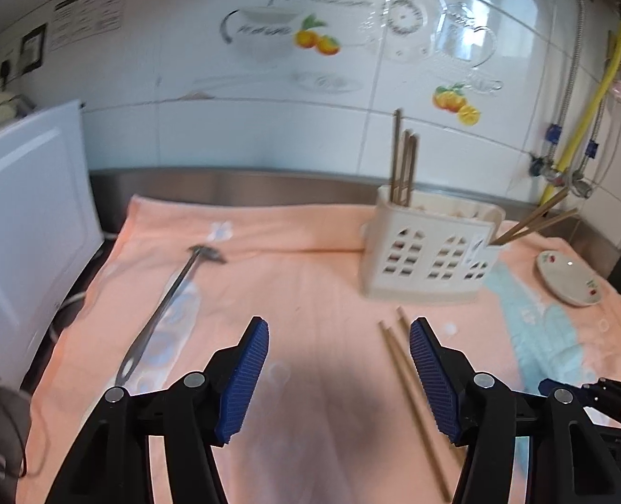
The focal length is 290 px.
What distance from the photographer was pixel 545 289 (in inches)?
17.24

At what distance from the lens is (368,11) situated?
0.301 meters

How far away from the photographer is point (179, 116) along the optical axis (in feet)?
1.228

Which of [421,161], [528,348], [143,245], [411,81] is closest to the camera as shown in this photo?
[528,348]

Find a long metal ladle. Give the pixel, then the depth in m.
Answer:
(167, 303), 0.318 m

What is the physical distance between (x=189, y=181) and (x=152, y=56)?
21.4 centimetres

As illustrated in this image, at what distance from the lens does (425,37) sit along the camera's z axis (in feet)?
1.055

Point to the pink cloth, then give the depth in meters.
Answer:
(318,275), 0.416 meters

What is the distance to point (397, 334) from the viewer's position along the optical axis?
0.339 meters

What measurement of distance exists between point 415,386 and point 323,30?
470 mm

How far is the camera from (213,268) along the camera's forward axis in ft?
1.275

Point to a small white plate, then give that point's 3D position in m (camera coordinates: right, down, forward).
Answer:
(569, 277), at (0.572, 0.060, 0.450)

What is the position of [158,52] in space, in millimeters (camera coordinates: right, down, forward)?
(-234, -289, 308)

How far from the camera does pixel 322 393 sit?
0.266 metres

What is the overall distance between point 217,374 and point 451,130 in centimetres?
49.0

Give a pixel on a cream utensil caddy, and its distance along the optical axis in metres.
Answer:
[431, 256], 0.340 metres

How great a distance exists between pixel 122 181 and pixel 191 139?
0.142 m

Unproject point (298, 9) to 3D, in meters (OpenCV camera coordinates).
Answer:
(-0.027, -0.334, 0.296)

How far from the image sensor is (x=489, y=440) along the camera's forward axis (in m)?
0.048

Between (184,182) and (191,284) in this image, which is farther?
(184,182)

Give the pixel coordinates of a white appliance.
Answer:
(16, 237)

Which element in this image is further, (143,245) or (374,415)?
(143,245)
